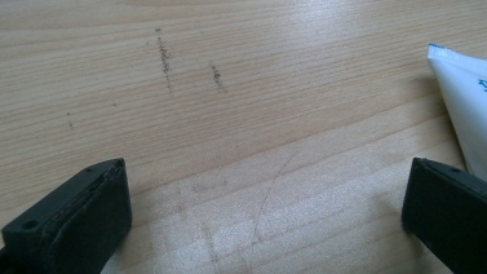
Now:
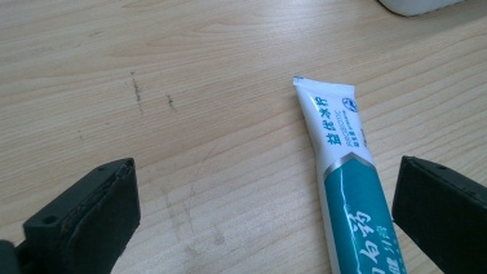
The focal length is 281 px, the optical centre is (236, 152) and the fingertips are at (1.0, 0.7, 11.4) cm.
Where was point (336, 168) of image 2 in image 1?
out of view
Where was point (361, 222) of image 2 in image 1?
out of view
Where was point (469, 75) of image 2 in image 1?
out of view
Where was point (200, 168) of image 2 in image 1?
[270, 192]
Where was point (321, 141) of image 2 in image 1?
out of view
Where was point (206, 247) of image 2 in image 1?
out of view
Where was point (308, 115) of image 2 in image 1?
[465, 110]
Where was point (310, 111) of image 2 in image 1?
[474, 104]
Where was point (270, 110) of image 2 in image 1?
[381, 99]
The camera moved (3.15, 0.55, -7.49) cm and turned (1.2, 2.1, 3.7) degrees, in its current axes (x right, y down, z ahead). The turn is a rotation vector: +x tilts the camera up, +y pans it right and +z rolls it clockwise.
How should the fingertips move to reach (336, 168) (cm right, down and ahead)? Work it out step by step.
In image 1: out of view, so can't triangulate
Estimated depth ≈ 15.1 cm
Right of the camera = (x − centre x) × depth / focal length = (336 − 236) × 15.1 / 281 = 5.4 cm
Down from the camera = (y − centre y) × depth / focal length = (168 − 152) × 15.1 / 281 = 0.9 cm
Offset = (right, down, depth) − fingertips = (5.4, 0.9, 15.1) − (1.0, 0.7, 11.4) = (4.4, 0.2, 3.7) cm
Would the fingertips close on that exact spot? no
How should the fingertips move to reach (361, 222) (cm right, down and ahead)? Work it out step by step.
In image 1: out of view, so can't triangulate
Estimated depth ≈ 13.6 cm
Right of the camera = (x − centre x) × depth / focal length = (361 − 236) × 13.6 / 281 = 6.0 cm
Down from the camera = (y − centre y) × depth / focal length = (222 − 152) × 13.6 / 281 = 3.4 cm
Offset = (right, down, depth) − fingertips = (6.0, 3.4, 13.6) − (1.0, 0.7, 11.4) = (5.0, 2.7, 2.2) cm
Would the fingertips close on that exact spot? no
